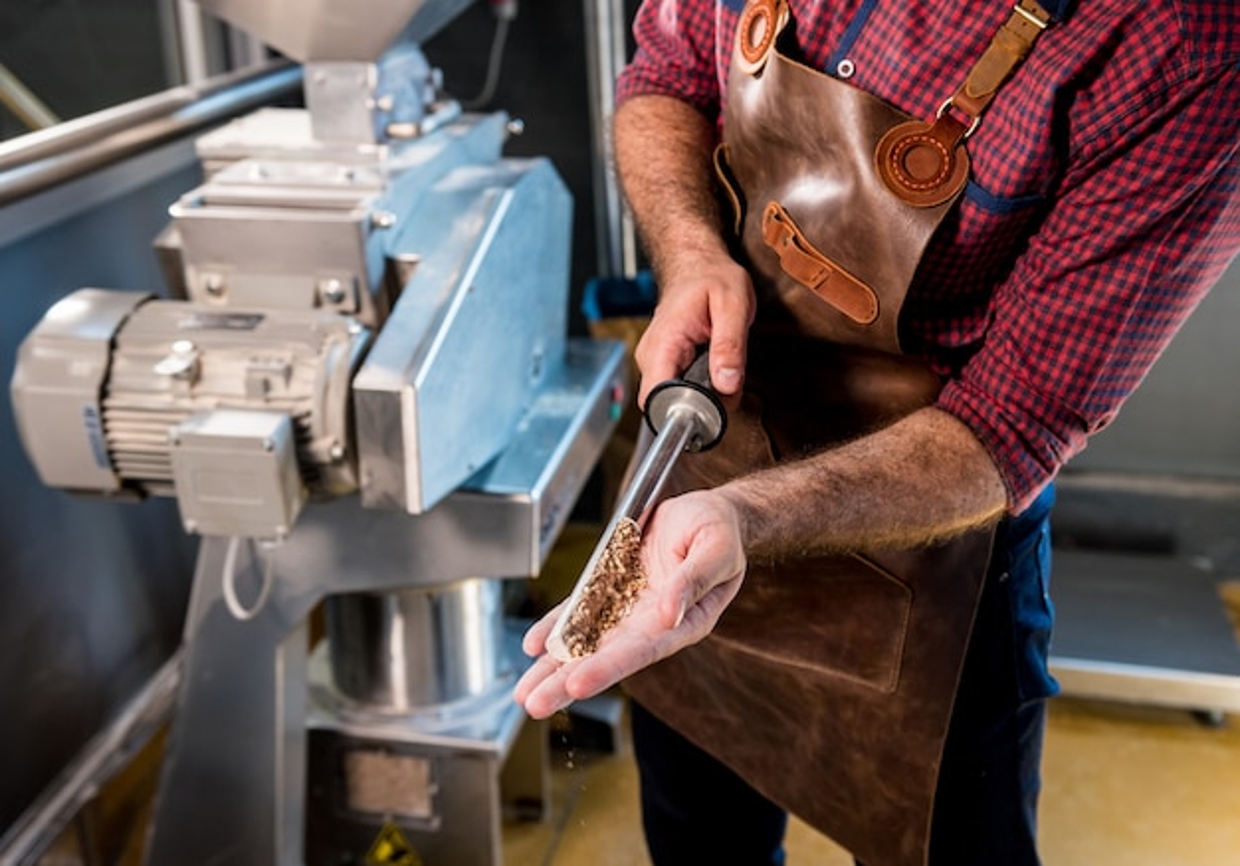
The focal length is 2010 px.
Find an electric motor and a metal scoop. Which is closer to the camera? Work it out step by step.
Electric motor: at (191, 405), depth ≈ 190.8 cm
Metal scoop: at (638, 498), depth ≈ 138.1 cm
Depths: 138.1 < 190.8
Closer to the camera: metal scoop
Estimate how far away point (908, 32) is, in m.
1.494
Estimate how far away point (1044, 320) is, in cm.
146.3
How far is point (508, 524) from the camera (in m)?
2.049
